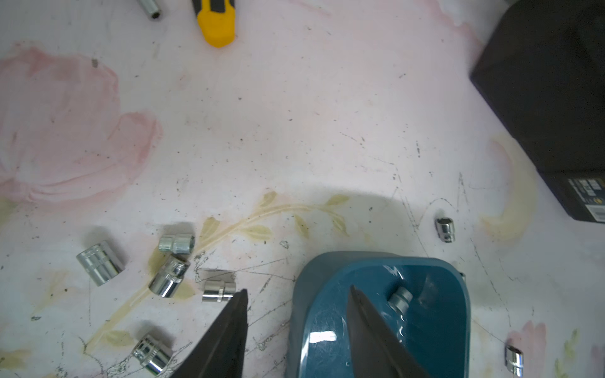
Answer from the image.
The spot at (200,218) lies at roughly 18.6 centimetres from the camera.
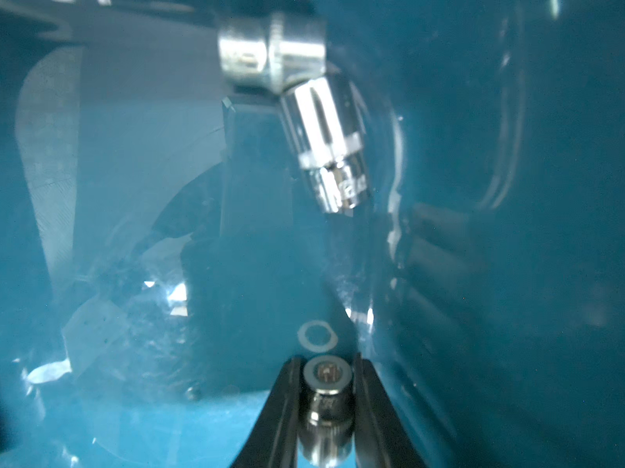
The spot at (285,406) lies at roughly 7.3 centimetres from the camera.
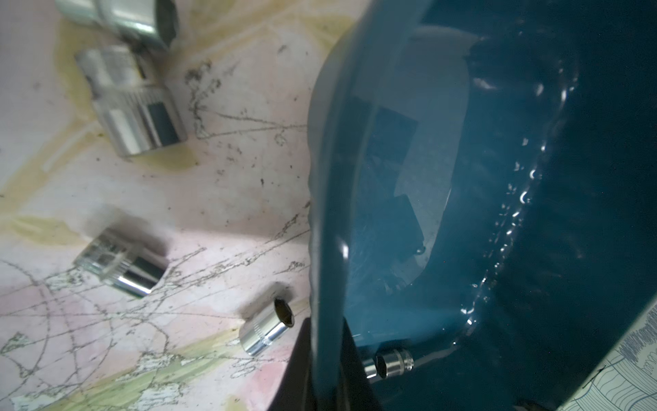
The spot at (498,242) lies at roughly 15.4 centimetres from the camera.
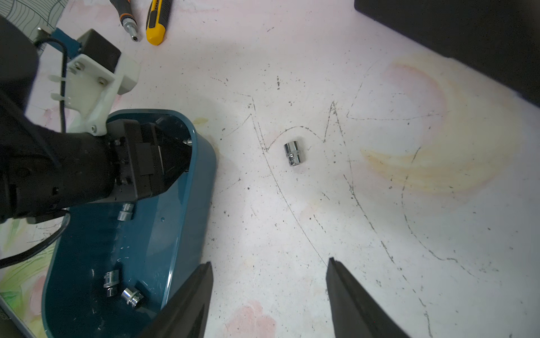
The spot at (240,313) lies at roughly 21.7 centimetres from the camera.
